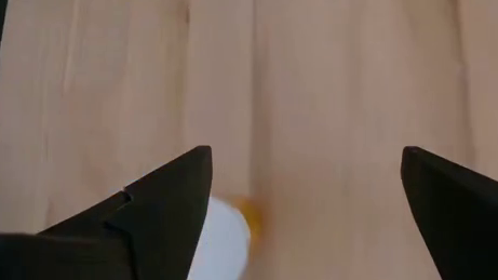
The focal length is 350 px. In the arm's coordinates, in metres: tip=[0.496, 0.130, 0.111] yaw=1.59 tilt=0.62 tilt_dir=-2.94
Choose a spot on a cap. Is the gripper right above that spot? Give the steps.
Cap: pixel (218, 244)
Going straight down, the gripper lands at: (319, 173)
Error right in the picture ≈ -0.044 m
Error up in the picture ≈ -0.033 m
Picture right, in the arm's axes = (cos(yaw), sin(yaw)) = (cos(1.59), sin(1.59)) = (-0.019, 1.000)
Picture up, in the arm's axes = (-sin(yaw), cos(yaw)) = (-1.000, -0.019)
Move = error right × picture right + error up × picture up = -0.044 × (-0.019, 1.000) + (-0.033) × (-1.000, -0.019) = (0.034, -0.043) m
Target = tip + move = (0.496, 0.130) + (0.034, -0.043) = (0.530, 0.087) m
Length of the move = √(0.034² + (-0.043)²) = 0.055 m
Lined up (within 0.02 m)? 0.055 ≥ 0.02, so no
